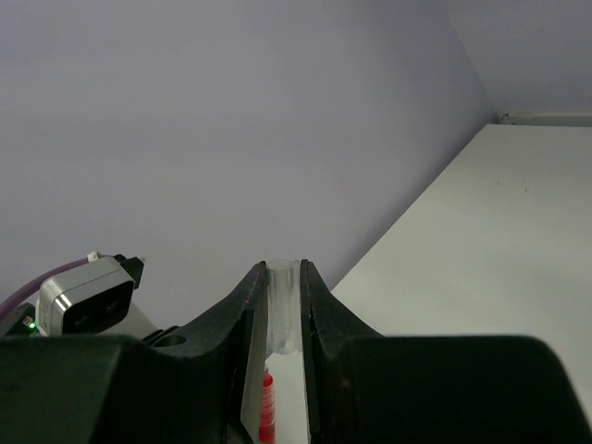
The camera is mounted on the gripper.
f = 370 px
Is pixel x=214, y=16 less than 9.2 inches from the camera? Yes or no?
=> no
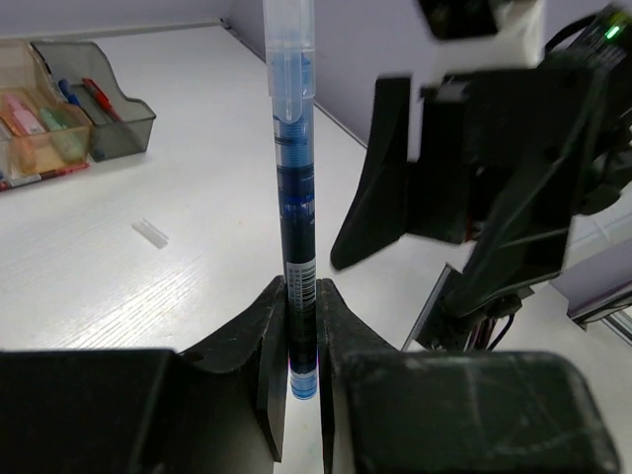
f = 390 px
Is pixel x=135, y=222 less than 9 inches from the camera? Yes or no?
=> no
